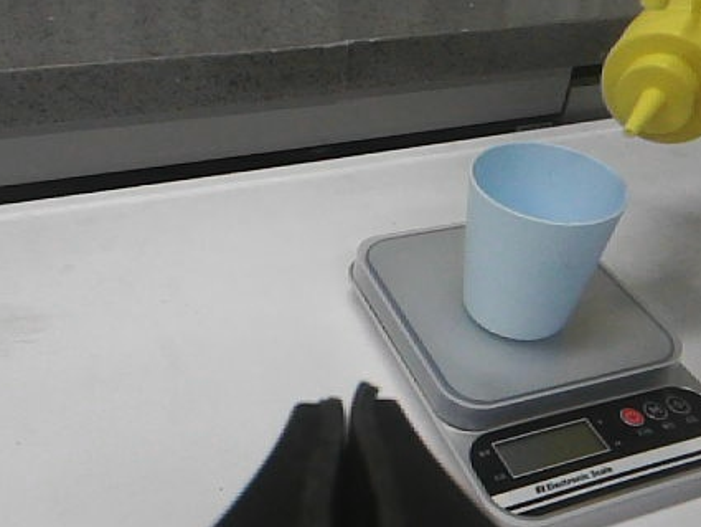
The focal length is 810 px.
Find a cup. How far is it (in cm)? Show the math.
Location: (538, 278)
Opposite edges: (481, 325), (566, 149)
Size in the image = √((566 − 481)² + (325 − 149)²) = 195 px
Physical size ≈ 10.0 cm
Depth = focal length × physical size / size in the image = 810 × 10.0 / 195 = 41.5 cm
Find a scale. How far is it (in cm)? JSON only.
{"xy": [579, 428], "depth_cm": 39.7}
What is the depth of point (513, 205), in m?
0.430
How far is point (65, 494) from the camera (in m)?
0.371
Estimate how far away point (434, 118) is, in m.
0.667
